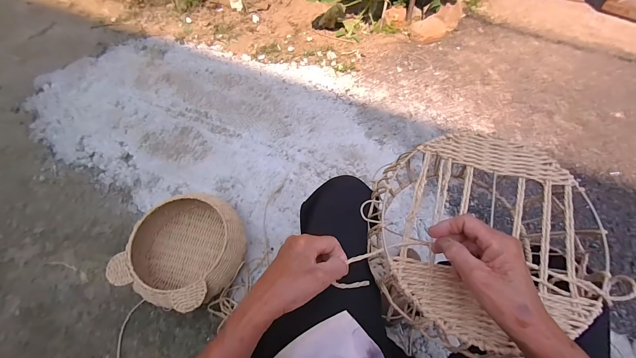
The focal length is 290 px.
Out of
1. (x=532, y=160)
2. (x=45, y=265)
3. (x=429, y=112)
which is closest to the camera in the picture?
(x=532, y=160)

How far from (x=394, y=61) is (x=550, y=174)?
127.4 centimetres

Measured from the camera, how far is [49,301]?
2.533 feet

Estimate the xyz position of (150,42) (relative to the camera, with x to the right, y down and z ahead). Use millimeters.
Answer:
(-854, -694, 1466)

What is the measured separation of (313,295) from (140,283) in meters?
0.614

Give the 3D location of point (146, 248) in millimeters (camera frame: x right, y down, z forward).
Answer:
(-510, 207, 853)

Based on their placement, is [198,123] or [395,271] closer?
[395,271]

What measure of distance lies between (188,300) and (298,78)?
1060 millimetres

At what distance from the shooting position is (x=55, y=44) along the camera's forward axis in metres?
1.396

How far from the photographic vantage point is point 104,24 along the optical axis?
1.555m

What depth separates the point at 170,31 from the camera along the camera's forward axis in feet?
5.083

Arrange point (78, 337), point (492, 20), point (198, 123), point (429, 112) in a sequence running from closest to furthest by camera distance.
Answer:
point (78, 337)
point (198, 123)
point (429, 112)
point (492, 20)

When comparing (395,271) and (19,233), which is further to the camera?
(19,233)

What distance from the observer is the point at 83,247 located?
857 mm

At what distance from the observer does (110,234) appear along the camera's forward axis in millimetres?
893

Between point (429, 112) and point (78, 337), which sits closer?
point (78, 337)

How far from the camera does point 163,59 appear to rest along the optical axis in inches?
55.05

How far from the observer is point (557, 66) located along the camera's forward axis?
1.644 meters

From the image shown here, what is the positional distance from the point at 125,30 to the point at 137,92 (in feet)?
1.857

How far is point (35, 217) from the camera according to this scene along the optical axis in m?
0.894

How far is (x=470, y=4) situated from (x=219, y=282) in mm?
2306

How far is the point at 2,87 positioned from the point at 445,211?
6.216 ft

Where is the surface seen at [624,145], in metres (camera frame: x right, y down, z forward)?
(1.440, -0.157, 1.350)
